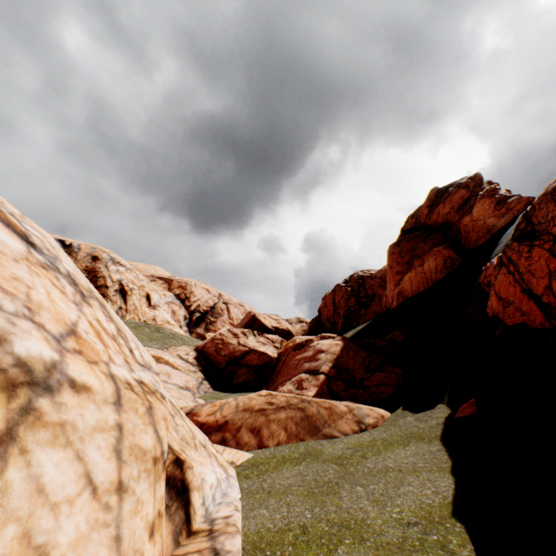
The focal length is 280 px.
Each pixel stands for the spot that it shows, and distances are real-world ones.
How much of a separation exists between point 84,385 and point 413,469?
23.0ft

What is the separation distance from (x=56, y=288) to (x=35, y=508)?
2158 mm

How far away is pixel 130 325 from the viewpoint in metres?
37.3

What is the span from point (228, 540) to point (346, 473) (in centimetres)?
309

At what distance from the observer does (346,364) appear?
14.7 meters

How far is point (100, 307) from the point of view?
4109 millimetres

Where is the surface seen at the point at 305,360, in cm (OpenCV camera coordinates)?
(159, 476, 1612)

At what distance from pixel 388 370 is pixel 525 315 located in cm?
652

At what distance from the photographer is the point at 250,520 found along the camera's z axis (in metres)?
5.11

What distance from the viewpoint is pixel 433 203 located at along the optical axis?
24.0 metres

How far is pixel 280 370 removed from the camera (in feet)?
59.4

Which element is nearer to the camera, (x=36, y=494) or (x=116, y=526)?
(x=36, y=494)

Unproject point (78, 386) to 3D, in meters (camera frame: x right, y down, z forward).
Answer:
(-1.86, 1.01, 2.60)

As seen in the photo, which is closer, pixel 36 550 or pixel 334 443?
pixel 36 550

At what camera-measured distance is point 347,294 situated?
4478cm

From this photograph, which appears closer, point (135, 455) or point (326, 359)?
point (135, 455)

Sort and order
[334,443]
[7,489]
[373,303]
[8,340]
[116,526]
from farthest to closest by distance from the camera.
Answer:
[373,303] > [334,443] > [116,526] > [8,340] > [7,489]

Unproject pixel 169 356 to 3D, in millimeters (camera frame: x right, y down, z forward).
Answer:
(-7252, 5272, 18641)

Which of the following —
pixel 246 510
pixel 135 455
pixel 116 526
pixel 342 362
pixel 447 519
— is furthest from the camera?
pixel 342 362

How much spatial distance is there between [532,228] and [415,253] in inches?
619

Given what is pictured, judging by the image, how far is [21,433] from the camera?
2002mm

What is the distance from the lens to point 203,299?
6644 cm

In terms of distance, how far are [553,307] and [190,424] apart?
33.2 ft
